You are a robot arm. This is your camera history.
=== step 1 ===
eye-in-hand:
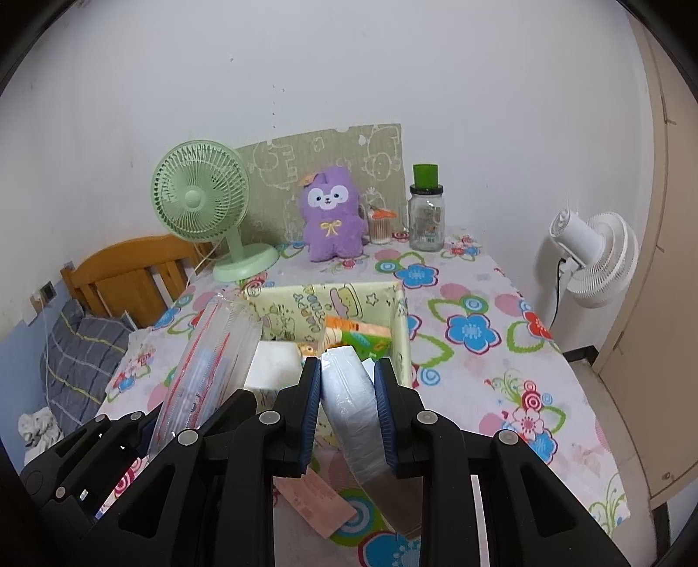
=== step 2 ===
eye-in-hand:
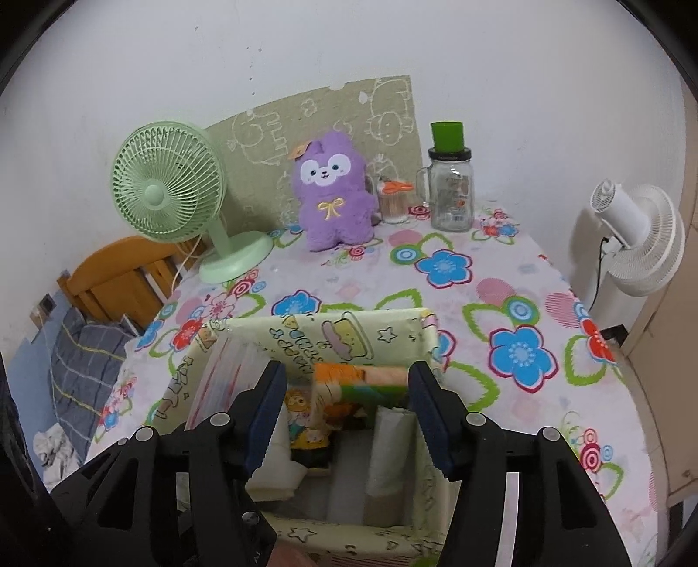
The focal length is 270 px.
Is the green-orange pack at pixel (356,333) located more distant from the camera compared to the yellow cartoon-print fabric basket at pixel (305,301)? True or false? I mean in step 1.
false

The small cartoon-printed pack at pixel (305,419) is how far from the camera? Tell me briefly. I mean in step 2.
I'd say 0.205 meters.

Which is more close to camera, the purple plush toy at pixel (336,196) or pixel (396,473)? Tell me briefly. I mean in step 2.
Pixel (396,473) is closest.

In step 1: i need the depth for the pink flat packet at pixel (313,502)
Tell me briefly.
I'd say 0.189 meters.

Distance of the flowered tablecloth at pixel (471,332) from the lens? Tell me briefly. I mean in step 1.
Looks like 0.354 meters.

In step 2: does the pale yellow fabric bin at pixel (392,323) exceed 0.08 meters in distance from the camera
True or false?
true

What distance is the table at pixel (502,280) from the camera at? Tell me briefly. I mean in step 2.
Estimated at 0.325 meters.

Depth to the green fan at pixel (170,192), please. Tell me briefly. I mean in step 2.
Around 0.321 meters.

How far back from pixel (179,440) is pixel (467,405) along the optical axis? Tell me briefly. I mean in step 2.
About 0.150 meters further away.

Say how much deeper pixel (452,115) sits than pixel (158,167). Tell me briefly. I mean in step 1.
Just about 0.126 meters.

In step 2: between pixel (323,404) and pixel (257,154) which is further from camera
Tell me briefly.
I think pixel (257,154).

